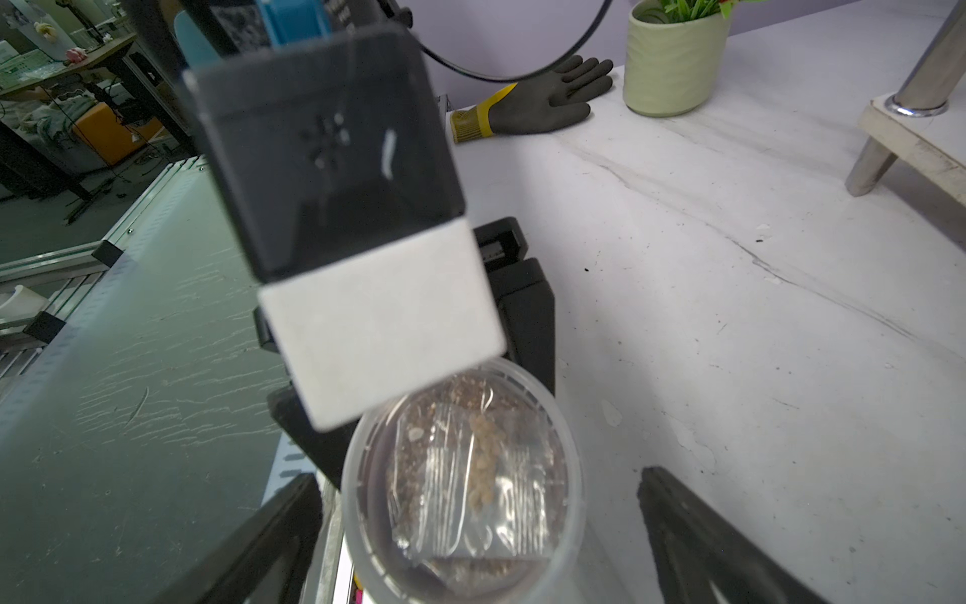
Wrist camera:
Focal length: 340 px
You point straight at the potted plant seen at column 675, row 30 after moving twenty centimetres right and sixteen centimetres up.
